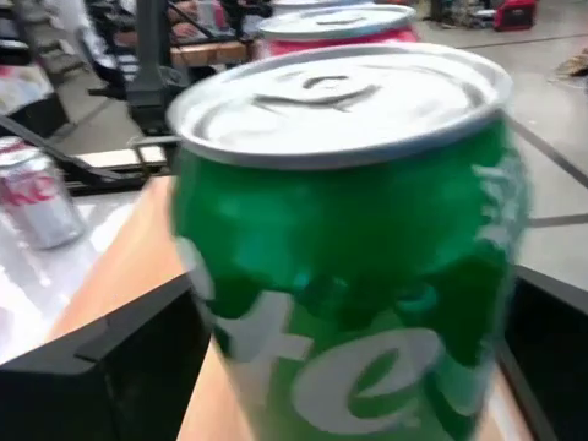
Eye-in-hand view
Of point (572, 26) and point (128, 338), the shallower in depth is point (128, 338).
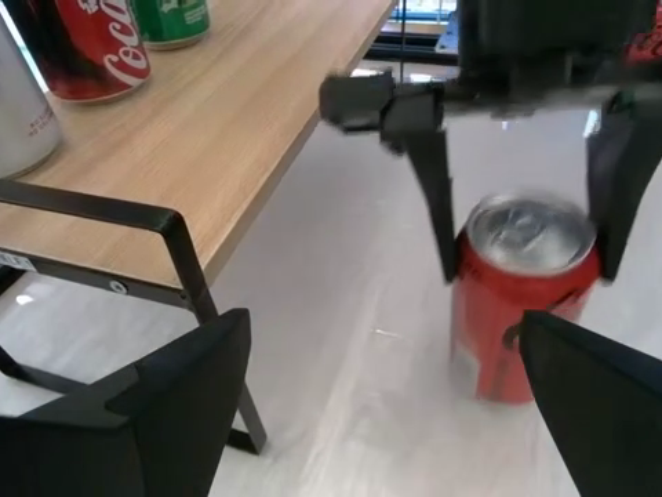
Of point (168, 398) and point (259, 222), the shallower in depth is point (168, 398).
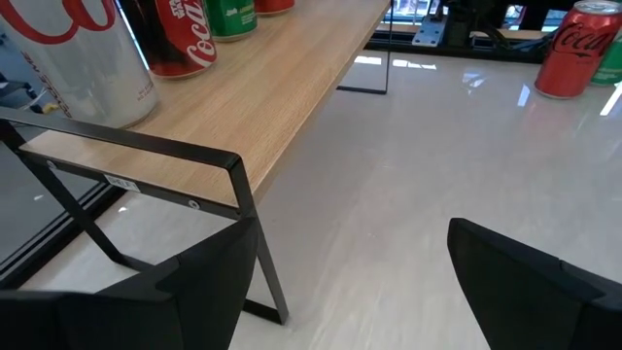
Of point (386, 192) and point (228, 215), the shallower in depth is point (228, 215).
